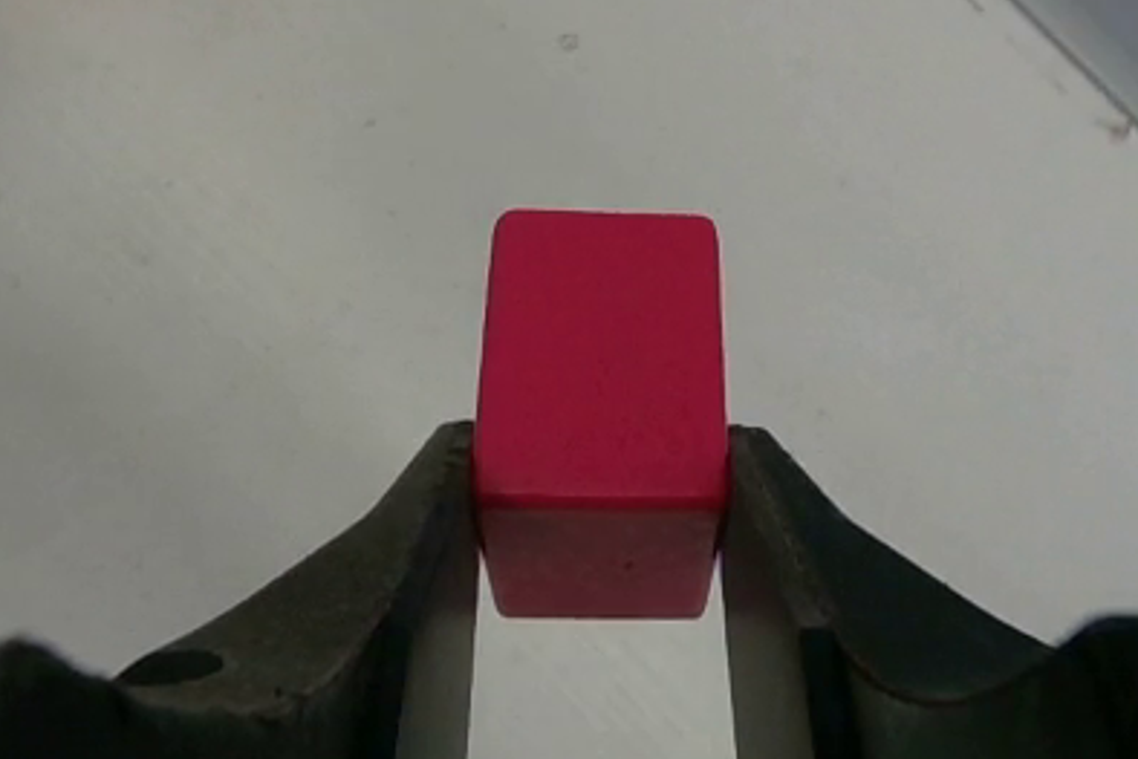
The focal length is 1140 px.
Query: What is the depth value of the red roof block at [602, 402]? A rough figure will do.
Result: roughly 0.13 metres
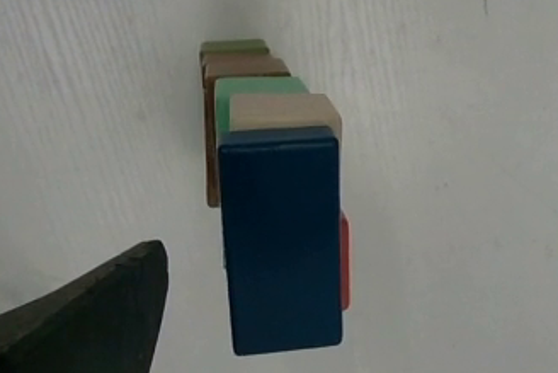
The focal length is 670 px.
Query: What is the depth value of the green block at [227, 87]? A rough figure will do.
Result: roughly 0.21 metres
